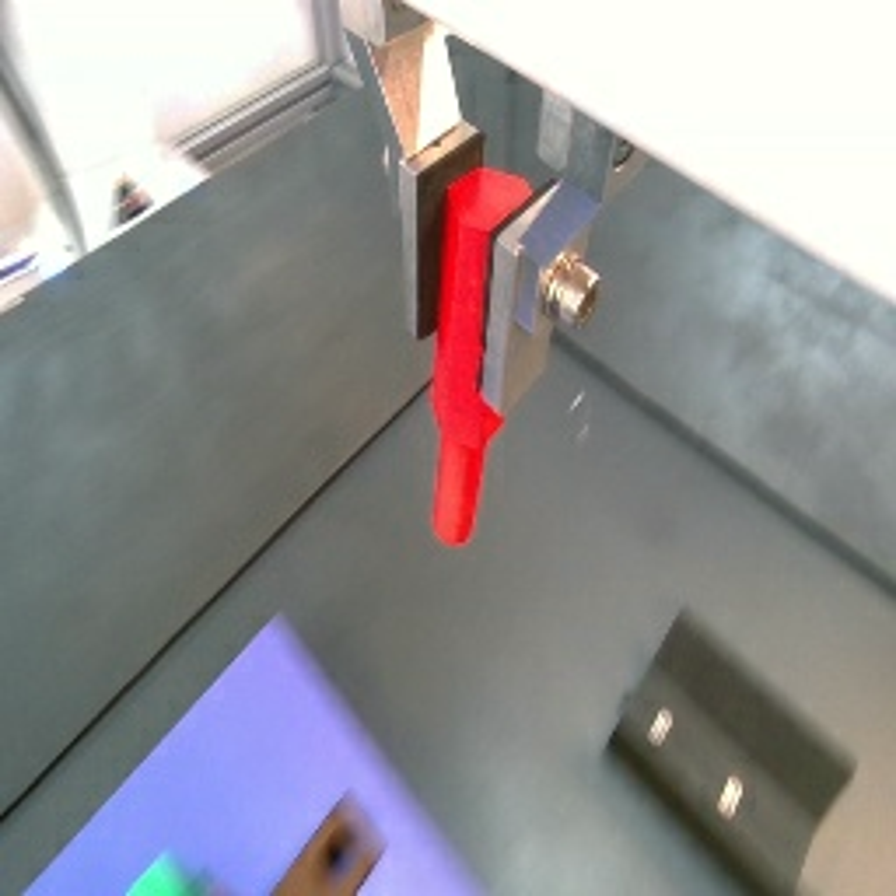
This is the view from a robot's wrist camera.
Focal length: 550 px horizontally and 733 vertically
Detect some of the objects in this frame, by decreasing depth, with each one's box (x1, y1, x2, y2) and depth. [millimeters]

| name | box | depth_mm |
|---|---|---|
| black metal bracket | [612, 612, 854, 896] | 359 |
| purple board | [28, 620, 480, 896] | 327 |

